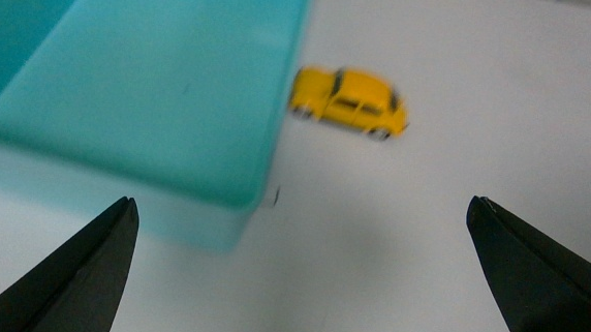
<question>Which direction, left or right, do you sweep the toy to get it closer to the gripper, as the camera sees it?</question>
<answer>left</answer>
<question>If the toy switched sides relative to the gripper, would it end up on the camera's left?</question>
<answer>yes</answer>
